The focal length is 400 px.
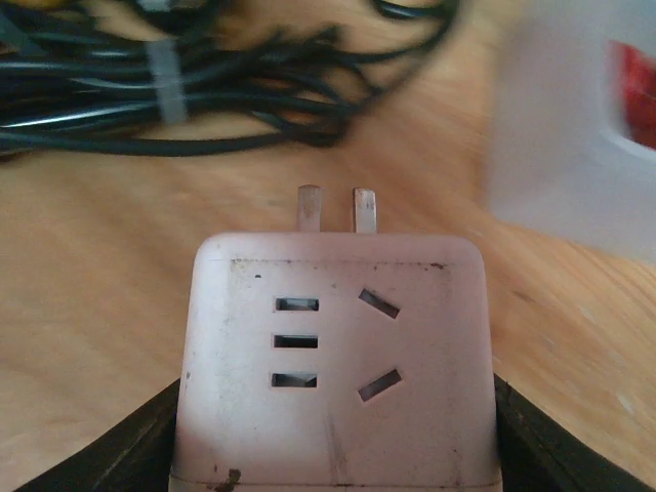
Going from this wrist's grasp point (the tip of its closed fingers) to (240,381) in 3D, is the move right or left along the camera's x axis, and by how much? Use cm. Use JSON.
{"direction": "left", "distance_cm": 1.8}

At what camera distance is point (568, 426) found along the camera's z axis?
156 millimetres

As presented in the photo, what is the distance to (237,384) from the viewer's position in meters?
0.07

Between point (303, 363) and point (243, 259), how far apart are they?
0.077 feet

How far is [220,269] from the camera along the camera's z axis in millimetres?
79

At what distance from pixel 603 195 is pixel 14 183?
198 mm

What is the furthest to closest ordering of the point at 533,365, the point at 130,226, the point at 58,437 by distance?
the point at 533,365 > the point at 130,226 > the point at 58,437

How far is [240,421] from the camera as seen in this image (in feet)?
0.23

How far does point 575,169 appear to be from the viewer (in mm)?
121

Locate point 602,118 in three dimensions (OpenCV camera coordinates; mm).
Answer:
(72, -36, 107)

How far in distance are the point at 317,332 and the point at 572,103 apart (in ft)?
0.36

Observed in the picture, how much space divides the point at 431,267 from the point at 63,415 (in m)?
0.12

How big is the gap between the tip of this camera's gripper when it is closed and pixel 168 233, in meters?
0.09

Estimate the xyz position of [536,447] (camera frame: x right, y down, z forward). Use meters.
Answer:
(0.032, 0.032, 0.064)

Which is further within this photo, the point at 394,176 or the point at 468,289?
the point at 394,176

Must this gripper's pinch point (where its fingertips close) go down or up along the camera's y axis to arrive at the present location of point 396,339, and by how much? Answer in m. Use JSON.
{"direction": "up", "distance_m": 0.017}

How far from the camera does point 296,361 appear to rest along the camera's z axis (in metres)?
0.07

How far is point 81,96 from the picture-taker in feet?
0.40

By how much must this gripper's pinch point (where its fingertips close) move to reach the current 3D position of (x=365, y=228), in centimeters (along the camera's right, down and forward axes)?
(0.7, -3.9, 0.1)

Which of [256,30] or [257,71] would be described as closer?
[257,71]

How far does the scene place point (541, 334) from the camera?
0.16 metres

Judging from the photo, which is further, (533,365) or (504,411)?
(533,365)

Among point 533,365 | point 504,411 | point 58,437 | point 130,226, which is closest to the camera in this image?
point 504,411

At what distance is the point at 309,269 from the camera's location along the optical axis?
3.12 inches

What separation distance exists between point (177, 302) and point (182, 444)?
0.240 feet

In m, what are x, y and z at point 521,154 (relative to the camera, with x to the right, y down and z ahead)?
(0.071, -0.037, 0.152)
